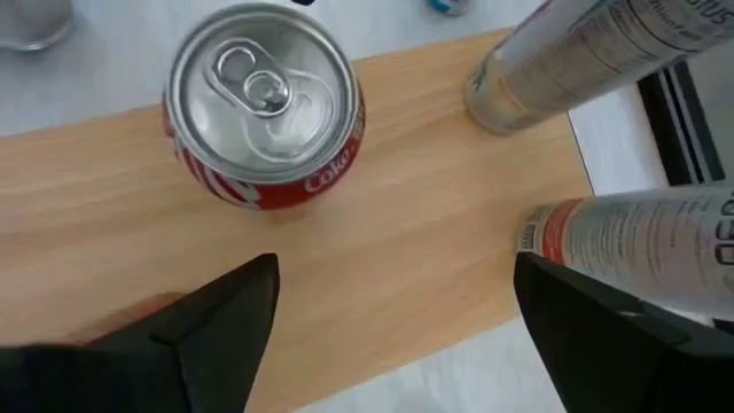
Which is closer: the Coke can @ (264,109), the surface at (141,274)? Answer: The Coke can @ (264,109)
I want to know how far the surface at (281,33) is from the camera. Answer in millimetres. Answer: 112 millimeters
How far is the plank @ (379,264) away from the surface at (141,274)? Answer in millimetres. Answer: 138 millimeters
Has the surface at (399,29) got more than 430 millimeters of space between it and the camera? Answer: No
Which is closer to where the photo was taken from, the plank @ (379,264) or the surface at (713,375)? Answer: The surface at (713,375)
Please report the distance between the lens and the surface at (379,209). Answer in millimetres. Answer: 238 millimeters
